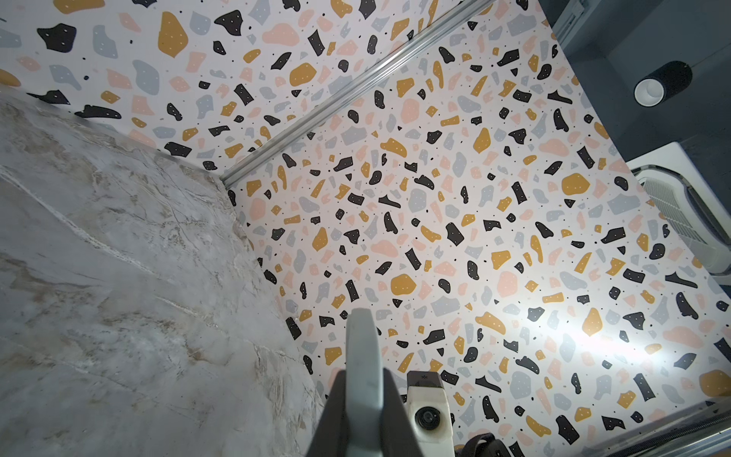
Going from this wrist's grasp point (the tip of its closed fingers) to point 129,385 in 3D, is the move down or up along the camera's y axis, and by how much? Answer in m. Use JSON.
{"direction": "down", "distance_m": 0.101}

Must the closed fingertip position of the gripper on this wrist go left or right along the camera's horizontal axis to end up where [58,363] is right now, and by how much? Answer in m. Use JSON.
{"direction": "left", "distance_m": 0.290}

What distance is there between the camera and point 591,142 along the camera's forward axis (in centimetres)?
65.2

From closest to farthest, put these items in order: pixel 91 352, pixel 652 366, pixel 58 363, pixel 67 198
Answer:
pixel 58 363, pixel 91 352, pixel 67 198, pixel 652 366

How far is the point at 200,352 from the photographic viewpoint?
390 millimetres

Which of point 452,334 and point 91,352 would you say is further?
point 452,334

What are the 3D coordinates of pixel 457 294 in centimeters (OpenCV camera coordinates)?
(25.3, 13.2, 67.0)

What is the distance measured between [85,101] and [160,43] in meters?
0.15

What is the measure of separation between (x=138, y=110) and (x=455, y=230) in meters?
0.71

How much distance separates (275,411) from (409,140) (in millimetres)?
659

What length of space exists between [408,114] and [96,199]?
0.66 m

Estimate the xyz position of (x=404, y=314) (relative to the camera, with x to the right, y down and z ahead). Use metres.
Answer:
(0.116, 0.183, 0.683)

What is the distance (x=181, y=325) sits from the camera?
15.05 inches

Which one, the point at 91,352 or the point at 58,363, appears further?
the point at 91,352

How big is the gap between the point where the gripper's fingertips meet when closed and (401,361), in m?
0.64

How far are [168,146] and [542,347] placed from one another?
97.5 cm

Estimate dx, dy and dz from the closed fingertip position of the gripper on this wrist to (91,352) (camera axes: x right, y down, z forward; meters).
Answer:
(-0.286, 0.059, 0.178)

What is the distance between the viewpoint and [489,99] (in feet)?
2.21

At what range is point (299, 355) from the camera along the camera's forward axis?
623 mm

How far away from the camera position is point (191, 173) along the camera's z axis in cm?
58.9

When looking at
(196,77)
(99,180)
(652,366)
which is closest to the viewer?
(99,180)

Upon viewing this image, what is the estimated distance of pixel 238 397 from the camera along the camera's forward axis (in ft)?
1.35

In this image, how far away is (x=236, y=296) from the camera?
20.58 inches

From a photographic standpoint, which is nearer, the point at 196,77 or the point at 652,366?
the point at 196,77

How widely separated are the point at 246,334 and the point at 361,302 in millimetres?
302

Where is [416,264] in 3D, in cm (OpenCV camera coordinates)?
(14.9, 5.9, 68.8)

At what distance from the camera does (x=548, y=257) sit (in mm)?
650
